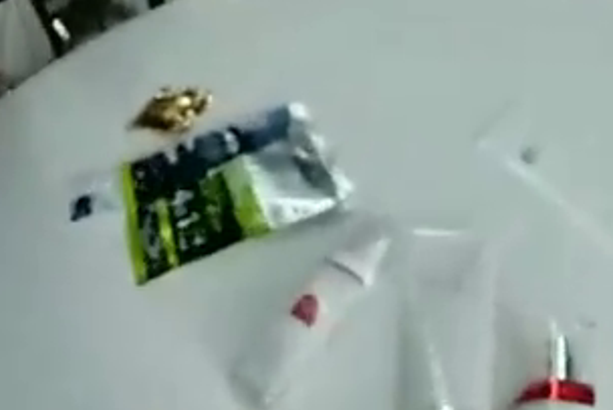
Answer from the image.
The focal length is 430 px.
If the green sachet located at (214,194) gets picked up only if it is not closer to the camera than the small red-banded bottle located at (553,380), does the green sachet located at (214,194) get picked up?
Yes.
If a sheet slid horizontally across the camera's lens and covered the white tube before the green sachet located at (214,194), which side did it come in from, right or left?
Right.
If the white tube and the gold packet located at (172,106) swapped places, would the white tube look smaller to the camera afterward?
Yes.
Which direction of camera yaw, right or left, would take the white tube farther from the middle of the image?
Left.
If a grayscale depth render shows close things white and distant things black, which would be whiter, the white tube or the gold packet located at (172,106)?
The white tube.
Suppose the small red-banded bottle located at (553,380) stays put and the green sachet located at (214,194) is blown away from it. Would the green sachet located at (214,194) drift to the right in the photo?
No.
